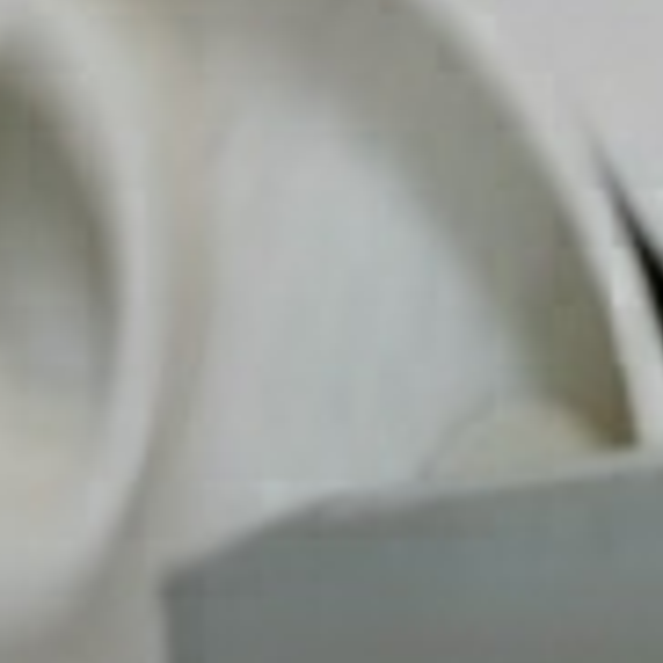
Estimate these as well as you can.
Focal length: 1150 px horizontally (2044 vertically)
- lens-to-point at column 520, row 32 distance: 10.1 cm
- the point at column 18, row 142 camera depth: 12.7 cm
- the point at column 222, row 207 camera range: 12.8 cm
